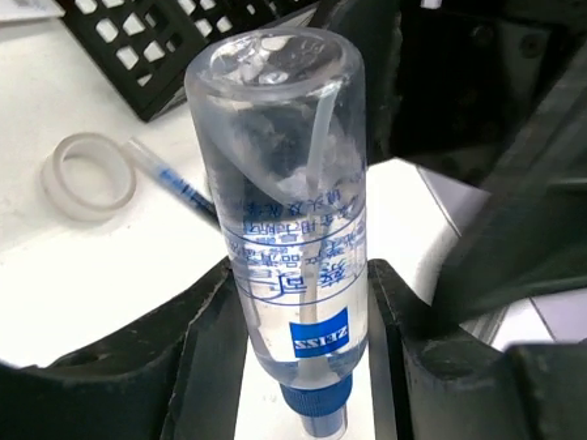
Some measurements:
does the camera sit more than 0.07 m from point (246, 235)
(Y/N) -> Y
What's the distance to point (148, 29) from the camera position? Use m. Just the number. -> 0.323
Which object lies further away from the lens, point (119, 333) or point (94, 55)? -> point (94, 55)
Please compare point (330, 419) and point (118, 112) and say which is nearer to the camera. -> point (330, 419)
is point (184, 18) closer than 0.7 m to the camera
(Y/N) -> Y
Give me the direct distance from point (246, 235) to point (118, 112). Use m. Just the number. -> 0.285
